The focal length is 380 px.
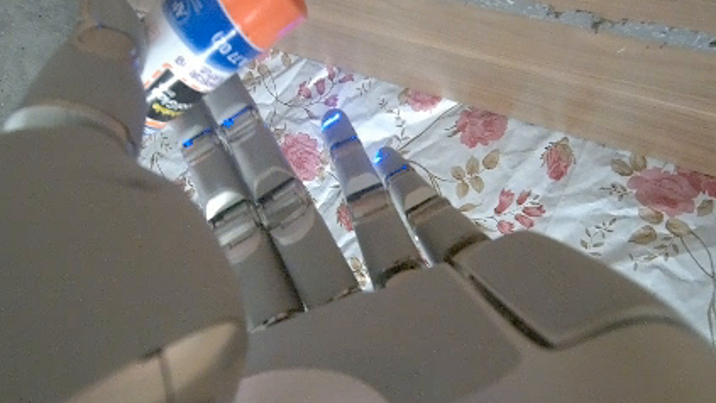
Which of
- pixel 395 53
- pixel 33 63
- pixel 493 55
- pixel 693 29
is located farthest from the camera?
pixel 33 63

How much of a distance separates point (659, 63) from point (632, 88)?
4.7cm

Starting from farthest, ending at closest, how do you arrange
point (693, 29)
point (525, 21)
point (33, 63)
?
point (33, 63) → point (525, 21) → point (693, 29)

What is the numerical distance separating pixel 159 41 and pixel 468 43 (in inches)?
10.87

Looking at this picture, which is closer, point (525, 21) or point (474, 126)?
point (525, 21)

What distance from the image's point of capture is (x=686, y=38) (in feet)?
0.735

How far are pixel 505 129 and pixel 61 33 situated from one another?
831 mm

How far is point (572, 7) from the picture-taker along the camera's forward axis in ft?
0.761

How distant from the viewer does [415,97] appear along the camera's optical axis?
52.9cm

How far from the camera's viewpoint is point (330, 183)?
0.565 meters

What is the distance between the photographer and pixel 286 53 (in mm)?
582

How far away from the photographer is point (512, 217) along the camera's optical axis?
0.473m

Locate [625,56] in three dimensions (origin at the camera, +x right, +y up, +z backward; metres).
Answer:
(0.173, 0.087, -0.263)

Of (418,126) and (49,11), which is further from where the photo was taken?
(49,11)

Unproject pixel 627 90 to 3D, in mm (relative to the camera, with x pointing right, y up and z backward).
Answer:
(204, 78, -308)

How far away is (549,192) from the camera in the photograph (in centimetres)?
46.9

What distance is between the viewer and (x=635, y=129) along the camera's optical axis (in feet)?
1.242

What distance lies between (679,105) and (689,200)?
18.2cm

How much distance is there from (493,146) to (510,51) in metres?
0.192

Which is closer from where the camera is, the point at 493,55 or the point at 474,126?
the point at 493,55

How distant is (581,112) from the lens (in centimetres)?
39.0

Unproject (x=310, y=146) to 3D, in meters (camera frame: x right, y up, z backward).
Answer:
(-0.074, 0.076, -0.574)

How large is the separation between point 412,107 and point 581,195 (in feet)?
0.745
